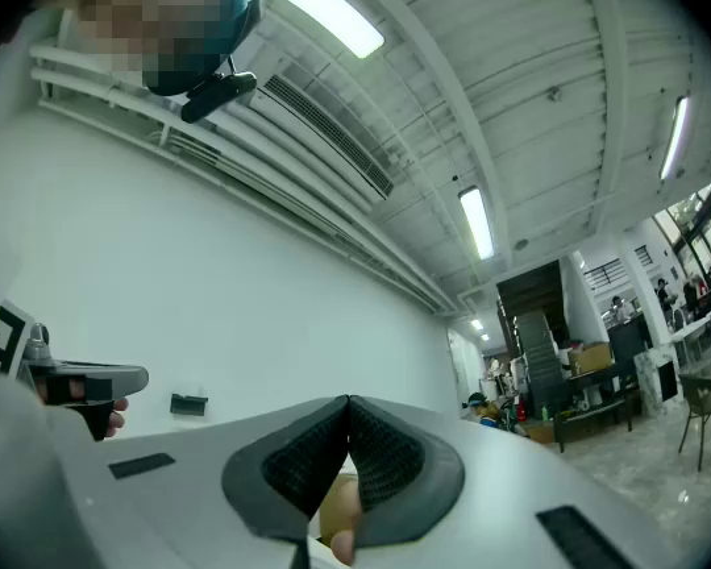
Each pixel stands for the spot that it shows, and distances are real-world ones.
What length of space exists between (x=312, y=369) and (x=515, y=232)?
2.90 m

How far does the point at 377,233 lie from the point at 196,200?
57.94 inches

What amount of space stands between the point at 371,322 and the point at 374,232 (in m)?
0.93

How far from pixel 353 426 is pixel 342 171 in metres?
1.65

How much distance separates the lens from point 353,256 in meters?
2.09

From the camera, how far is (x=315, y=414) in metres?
0.08

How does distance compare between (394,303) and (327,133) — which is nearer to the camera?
(327,133)

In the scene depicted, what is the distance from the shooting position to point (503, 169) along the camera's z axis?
152.3cm

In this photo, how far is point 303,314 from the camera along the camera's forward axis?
1435 mm

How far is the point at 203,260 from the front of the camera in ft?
3.30

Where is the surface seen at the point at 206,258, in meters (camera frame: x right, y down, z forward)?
(-0.890, -0.167, 1.023)

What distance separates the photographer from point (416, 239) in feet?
7.84

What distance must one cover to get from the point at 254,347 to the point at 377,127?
5.756 ft

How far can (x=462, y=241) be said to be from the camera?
2.16 meters

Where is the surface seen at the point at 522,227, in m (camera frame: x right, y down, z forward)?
(2.170, -0.787, 2.131)

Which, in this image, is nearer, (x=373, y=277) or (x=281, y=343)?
(x=281, y=343)

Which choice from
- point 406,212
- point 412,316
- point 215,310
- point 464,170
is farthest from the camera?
point 412,316

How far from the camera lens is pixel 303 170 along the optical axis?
126.4 cm

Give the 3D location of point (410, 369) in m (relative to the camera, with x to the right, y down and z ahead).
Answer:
(0.693, 1.063, 2.319)

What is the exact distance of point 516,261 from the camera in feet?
8.75

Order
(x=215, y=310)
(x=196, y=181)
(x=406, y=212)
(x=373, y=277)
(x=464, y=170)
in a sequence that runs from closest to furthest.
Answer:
(x=215, y=310) → (x=196, y=181) → (x=464, y=170) → (x=406, y=212) → (x=373, y=277)

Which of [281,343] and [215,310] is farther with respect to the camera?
[281,343]

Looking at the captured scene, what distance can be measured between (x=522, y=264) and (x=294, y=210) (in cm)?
342.4
